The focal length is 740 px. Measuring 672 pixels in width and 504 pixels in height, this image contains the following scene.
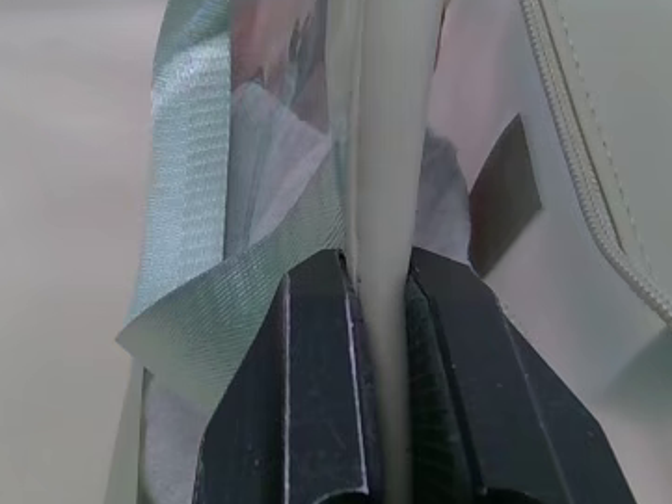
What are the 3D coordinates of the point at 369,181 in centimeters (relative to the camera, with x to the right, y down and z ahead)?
(0.4, -0.8, 8.4)

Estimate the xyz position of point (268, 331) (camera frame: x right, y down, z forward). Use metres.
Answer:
(-0.007, 0.008, 0.073)

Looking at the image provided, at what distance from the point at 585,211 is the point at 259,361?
0.176 feet

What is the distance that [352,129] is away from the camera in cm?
8.8

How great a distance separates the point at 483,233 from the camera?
118 millimetres

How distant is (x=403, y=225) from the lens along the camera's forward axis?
0.082 metres

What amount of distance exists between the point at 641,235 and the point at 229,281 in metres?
0.062

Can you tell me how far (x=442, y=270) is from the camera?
79mm

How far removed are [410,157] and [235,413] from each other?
1.48 inches

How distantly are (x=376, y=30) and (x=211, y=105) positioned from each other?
111 mm

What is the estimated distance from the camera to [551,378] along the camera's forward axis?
0.067 metres

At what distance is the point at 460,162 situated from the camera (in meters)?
0.124

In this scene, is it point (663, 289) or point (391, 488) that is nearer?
point (391, 488)

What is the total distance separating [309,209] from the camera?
0.098 m

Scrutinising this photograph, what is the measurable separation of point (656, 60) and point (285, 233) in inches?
2.50

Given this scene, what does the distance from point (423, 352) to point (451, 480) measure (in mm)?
13

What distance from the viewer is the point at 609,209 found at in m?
0.100

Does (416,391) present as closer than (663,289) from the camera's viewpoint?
Yes

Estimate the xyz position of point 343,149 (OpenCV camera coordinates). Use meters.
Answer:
(0.001, -0.012, 0.089)

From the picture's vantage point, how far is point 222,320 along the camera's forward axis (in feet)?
0.398
